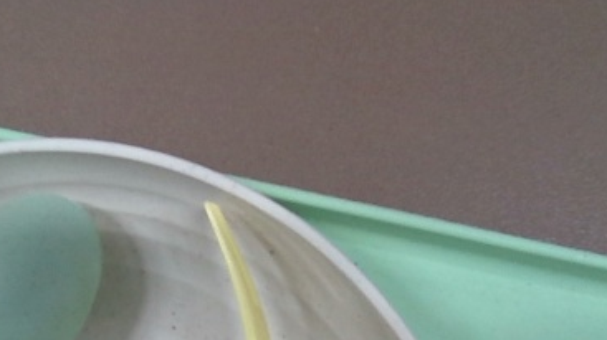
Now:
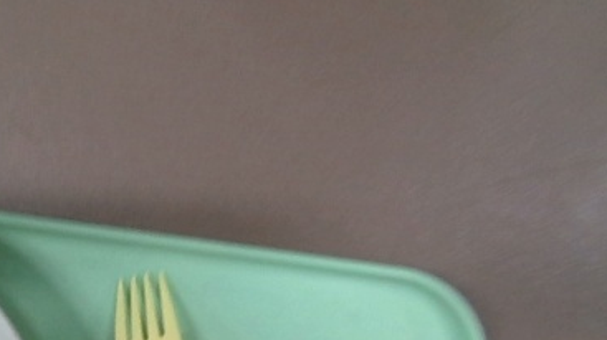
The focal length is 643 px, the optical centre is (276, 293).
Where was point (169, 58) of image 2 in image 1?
out of view
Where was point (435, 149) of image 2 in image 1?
out of view
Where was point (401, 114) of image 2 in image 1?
out of view
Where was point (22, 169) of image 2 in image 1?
[404, 157]
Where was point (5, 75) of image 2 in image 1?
[395, 27]
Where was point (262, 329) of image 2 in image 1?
out of view
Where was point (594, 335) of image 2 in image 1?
out of view
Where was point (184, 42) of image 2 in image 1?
out of view
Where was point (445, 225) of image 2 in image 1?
out of view
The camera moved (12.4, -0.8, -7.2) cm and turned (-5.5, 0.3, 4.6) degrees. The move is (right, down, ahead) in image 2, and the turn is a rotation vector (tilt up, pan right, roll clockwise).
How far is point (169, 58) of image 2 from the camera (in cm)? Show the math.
Same point in image 1: out of view, so can't triangulate
Depth: about 23.1 cm
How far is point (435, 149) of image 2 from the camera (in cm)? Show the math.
Same point in image 1: out of view, so can't triangulate
Depth: about 22.9 cm
